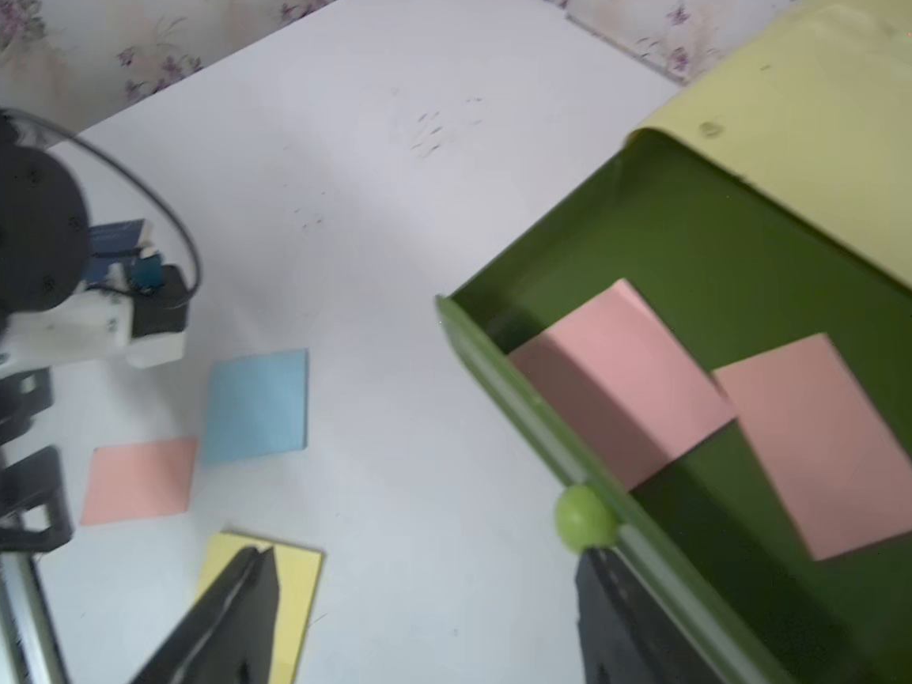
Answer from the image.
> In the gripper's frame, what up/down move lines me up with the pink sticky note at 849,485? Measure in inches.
Down: 3.1 inches.
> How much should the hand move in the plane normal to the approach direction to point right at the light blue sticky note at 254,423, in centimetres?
Left: 12.6 centimetres; down: 19.1 centimetres.
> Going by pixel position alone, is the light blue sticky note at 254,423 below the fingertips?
No.
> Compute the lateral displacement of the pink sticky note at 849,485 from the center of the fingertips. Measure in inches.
Right: 6.9 inches.
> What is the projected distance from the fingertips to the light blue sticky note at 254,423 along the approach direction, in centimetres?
~25.4 centimetres.
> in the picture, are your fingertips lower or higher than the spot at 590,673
Higher.
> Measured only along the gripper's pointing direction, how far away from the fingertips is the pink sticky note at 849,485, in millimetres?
~95 millimetres.
